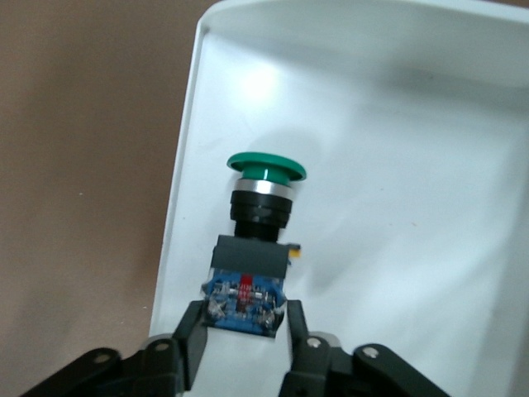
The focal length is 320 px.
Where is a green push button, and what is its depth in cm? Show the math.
Position in the image: (274, 169)
Endpoints: (228, 161), (306, 174)
Apparent size = sqrt((306 - 228)^2 + (174 - 161)^2) = 79 px
Real size: about 4.4 cm
Depth = focal length * real size / apparent size = 320 * 4.4 / 79 = 17.8 cm
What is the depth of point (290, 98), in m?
0.23
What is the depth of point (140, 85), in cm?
24.8
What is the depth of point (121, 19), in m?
0.24
